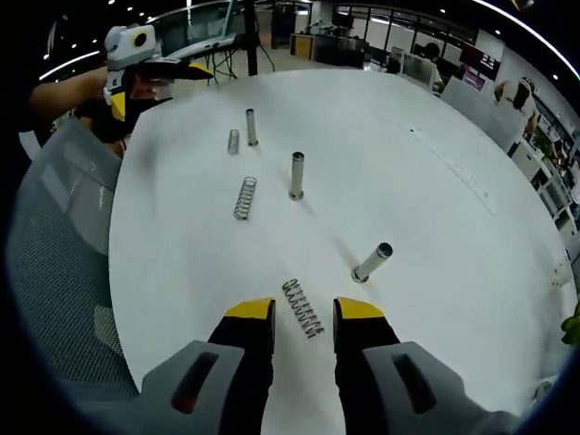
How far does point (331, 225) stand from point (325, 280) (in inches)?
2.39

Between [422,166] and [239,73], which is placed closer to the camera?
[422,166]

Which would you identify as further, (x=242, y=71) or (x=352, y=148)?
(x=242, y=71)

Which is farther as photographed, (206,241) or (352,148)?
(352,148)

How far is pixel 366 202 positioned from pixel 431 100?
0.776m

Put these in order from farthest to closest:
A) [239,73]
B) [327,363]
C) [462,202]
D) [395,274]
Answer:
[239,73] → [462,202] → [395,274] → [327,363]

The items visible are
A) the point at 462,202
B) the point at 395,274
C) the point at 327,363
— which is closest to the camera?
the point at 327,363

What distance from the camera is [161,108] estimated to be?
418 mm

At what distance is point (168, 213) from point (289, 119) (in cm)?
25.9

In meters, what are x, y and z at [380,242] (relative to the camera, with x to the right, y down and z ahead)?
(0.095, 0.026, 0.190)

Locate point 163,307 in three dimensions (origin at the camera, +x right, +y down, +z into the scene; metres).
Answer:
(-0.123, 0.087, 0.145)

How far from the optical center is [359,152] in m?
0.278

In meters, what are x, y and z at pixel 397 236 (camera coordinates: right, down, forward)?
(0.119, 0.021, 0.194)

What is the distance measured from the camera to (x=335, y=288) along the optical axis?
16.4cm

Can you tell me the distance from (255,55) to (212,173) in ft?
1.991

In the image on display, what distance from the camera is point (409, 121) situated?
0.371 meters

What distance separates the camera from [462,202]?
0.228m

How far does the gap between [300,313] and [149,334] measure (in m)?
0.151

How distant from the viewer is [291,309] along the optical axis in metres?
0.153

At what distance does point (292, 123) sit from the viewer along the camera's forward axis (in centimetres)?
32.2

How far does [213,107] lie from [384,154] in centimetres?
37.6

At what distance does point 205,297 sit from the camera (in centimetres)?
15.6

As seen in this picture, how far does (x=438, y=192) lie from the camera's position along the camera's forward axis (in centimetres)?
23.5
